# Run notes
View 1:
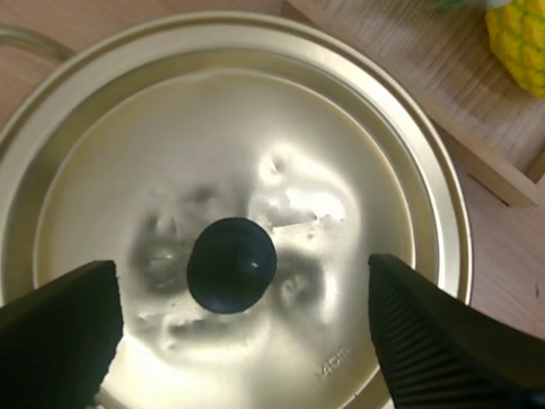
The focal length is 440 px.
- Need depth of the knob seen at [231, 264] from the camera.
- 12.3 centimetres
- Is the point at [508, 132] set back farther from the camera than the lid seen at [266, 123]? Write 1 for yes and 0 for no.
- 1
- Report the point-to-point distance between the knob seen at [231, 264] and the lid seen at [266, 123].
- 5.4 centimetres
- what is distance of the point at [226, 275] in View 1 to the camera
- 12.3 centimetres
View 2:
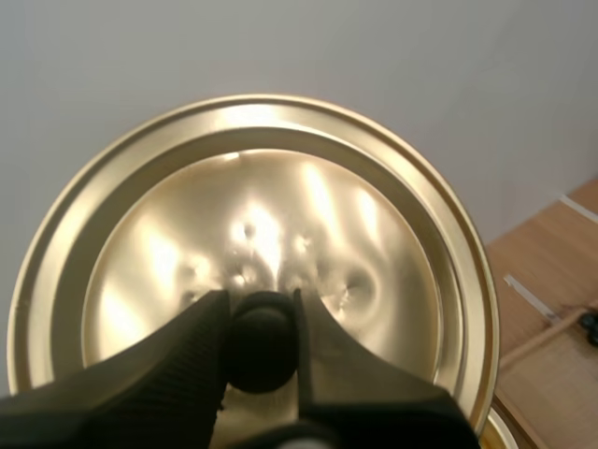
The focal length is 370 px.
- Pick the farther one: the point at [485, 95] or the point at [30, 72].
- the point at [485, 95]
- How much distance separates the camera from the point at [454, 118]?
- 37.3 centimetres
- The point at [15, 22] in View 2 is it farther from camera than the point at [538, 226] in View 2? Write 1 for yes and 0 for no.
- 0
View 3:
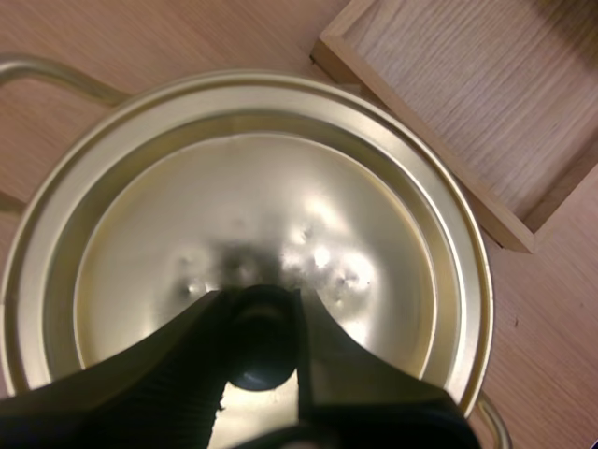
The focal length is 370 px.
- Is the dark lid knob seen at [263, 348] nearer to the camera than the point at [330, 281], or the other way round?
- the dark lid knob seen at [263, 348]
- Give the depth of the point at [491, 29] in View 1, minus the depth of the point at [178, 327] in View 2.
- 10.1 centimetres
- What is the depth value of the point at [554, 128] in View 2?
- 40.7 centimetres
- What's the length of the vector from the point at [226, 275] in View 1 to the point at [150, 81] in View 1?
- 7.2 centimetres
